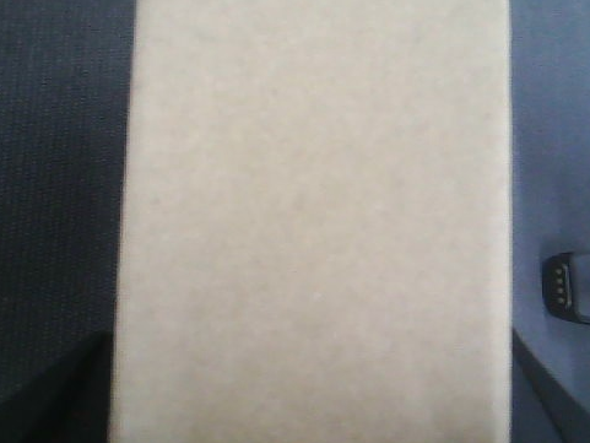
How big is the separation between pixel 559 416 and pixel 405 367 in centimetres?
2.1

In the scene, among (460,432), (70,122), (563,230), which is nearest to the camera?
(460,432)

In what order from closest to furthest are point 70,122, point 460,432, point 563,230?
1. point 460,432
2. point 70,122
3. point 563,230

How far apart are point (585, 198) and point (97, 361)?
0.359 metres

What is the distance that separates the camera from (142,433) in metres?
0.072

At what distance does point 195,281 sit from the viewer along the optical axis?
0.245ft

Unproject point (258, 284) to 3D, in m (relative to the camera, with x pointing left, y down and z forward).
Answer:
(0.005, 0.008, 0.075)

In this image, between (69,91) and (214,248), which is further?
(69,91)

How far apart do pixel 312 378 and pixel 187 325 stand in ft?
0.054

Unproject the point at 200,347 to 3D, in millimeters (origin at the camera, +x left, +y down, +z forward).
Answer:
(11, 15, 74)

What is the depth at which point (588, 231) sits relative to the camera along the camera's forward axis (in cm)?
37.6

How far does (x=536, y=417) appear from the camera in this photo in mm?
78

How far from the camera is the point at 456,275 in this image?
0.075 m

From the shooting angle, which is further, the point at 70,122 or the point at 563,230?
the point at 563,230

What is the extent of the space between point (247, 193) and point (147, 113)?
0.016 metres

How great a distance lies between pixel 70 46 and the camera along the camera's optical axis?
21.3 cm

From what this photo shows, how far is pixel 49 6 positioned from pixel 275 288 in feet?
0.584

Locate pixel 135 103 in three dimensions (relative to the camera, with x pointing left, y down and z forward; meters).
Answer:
(0.021, -0.015, 0.078)

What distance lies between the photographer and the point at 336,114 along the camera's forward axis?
0.077 m

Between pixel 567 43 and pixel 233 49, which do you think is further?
pixel 567 43

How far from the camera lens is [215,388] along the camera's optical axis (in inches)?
2.89

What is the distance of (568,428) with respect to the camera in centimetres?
7.5
